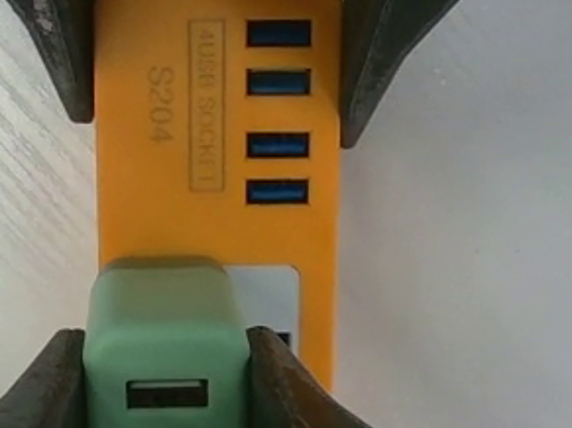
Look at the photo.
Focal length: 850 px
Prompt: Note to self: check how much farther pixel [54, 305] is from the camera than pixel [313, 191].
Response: 2.9 cm

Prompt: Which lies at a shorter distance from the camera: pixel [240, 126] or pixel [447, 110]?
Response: pixel [240, 126]

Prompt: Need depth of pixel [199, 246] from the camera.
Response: 17.0 cm

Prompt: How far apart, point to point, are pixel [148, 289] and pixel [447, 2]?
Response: 6.8 cm

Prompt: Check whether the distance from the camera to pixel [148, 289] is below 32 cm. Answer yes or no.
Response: yes

